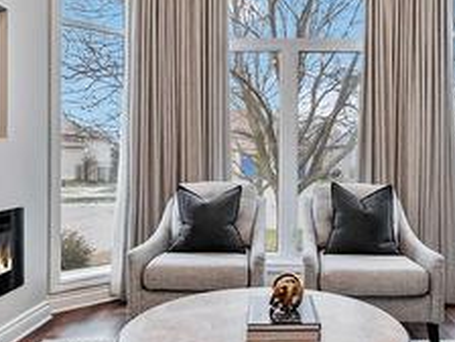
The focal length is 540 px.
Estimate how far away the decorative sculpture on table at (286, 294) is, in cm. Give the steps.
Opposite edges: (287, 272), (279, 322)
Real span ≈ 19.0 cm
Span in pixels = √((287 - 279)² + (322 - 272)²) = 51 px
Depth = focal length · real span / span in pixels = 540 · 19.0 / 51 = 201.2 cm
